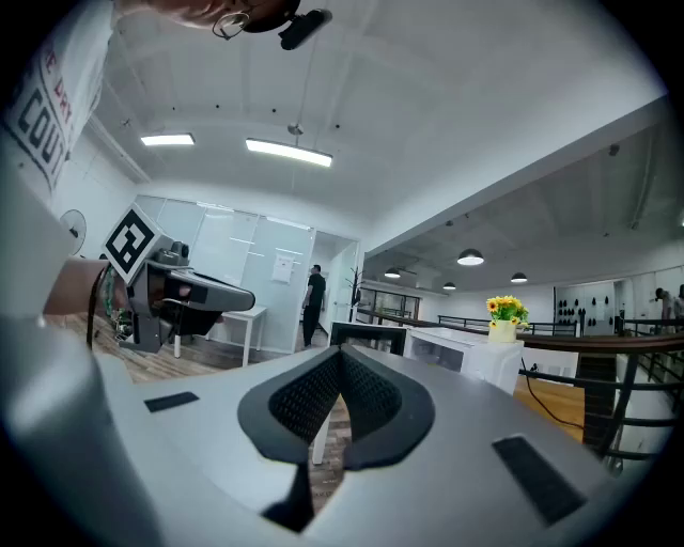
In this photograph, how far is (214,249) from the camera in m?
2.305

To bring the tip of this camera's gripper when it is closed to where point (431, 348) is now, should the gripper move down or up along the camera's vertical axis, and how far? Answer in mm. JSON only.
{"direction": "down", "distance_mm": 337}

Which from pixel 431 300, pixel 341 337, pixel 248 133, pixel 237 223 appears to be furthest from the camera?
pixel 431 300

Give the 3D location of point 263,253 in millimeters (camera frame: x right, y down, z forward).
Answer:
(-1343, -278, 2556)

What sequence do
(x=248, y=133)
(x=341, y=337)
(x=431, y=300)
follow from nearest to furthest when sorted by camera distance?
(x=341, y=337), (x=248, y=133), (x=431, y=300)

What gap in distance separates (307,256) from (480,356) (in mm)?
2689

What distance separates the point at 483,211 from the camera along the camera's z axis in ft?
7.972

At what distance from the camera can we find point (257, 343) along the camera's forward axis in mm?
2367

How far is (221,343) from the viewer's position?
2.238 meters

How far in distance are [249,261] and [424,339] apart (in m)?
2.709

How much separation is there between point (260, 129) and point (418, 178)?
7.722ft

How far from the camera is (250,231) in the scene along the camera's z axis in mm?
2516

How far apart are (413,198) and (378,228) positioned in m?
0.899

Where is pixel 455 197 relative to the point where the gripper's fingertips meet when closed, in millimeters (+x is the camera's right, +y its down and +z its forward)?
(1034, -722, 1129)

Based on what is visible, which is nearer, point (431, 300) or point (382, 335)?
point (382, 335)

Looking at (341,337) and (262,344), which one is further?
(262,344)

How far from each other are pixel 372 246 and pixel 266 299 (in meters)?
2.029

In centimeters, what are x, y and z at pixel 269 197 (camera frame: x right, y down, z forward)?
(-133.2, -132.7, 264.8)

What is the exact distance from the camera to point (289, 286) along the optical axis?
8.642 feet

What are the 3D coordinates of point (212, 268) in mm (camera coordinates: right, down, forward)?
(-2176, -25, 2262)

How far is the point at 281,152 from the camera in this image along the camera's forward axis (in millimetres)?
1626

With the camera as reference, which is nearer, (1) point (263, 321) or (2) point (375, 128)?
(2) point (375, 128)

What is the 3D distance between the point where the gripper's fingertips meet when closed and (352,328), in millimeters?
564

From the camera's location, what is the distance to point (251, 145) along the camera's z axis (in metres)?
1.495

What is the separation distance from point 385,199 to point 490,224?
7.857ft

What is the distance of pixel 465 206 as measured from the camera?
4.013 feet

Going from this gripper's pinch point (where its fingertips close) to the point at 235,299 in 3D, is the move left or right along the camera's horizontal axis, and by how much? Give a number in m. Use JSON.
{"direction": "left", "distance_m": 0.125}
